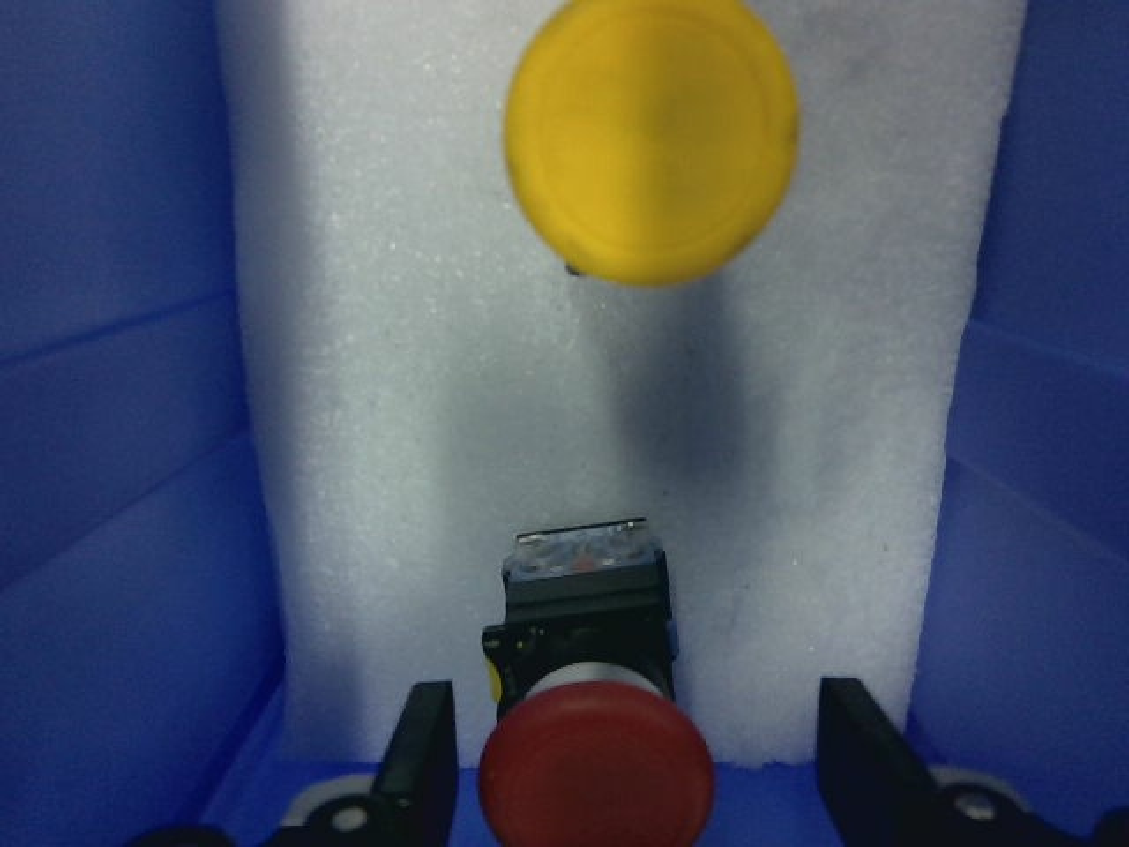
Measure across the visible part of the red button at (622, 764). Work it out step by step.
Actual span ≈ 4.1 cm
Endpoints: (480, 764), (711, 764)
Apparent span = 711 - 480 = 231 px
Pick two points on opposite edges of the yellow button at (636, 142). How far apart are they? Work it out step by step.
Actual span ≈ 3.7 cm
Endpoints: (505, 142), (796, 142)
Apparent span = 796 - 505 = 291 px
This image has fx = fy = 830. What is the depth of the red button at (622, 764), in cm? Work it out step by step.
Distance from the camera = focal length · actual span / apparent span = 830 · 4.1 / 231 = 14.7 cm
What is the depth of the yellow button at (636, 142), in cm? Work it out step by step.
Distance from the camera = focal length · actual span / apparent span = 830 · 3.7 / 291 = 10.6 cm
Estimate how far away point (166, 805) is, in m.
0.185
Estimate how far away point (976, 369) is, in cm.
18.6
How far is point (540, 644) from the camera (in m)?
0.169
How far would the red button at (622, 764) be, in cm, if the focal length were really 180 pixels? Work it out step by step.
Distance from the camera = focal length · actual span / apparent span = 180 · 4.1 / 231 = 3.2 cm
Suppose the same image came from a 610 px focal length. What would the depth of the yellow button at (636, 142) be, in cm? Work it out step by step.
Distance from the camera = focal length · actual span / apparent span = 610 · 3.7 / 291 = 7.8 cm
